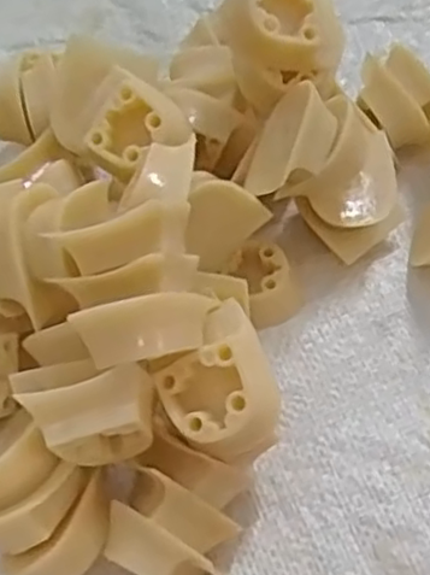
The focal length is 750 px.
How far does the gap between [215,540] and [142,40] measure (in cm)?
27.4

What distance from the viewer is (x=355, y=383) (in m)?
0.313

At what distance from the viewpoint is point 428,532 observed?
0.280m

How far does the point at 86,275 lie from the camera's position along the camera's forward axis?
241 millimetres

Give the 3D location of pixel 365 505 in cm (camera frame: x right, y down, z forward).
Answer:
(5.8, 8.4, 28.7)

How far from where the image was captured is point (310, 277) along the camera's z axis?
0.336 metres

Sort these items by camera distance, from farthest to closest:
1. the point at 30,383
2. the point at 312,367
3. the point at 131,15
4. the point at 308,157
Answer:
the point at 131,15, the point at 312,367, the point at 308,157, the point at 30,383

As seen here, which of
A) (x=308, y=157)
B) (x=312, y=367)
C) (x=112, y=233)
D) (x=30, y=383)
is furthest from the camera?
(x=312, y=367)

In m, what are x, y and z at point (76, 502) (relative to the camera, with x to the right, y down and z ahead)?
(-0.048, 0.074, 0.263)

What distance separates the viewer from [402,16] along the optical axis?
41.1 centimetres

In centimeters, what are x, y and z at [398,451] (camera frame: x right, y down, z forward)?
(7.3, 6.5, 29.7)

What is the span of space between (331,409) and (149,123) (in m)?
0.137

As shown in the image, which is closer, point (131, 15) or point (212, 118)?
point (212, 118)

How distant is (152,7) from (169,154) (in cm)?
17.9

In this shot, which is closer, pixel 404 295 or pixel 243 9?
pixel 243 9

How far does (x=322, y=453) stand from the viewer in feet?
0.981

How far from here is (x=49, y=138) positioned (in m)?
0.323

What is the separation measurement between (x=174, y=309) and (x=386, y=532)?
4.86 inches

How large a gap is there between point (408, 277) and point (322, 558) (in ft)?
0.419

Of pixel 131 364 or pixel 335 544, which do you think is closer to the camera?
pixel 131 364

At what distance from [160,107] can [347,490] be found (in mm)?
168

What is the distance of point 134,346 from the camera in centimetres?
23.2

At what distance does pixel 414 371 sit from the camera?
1.029ft
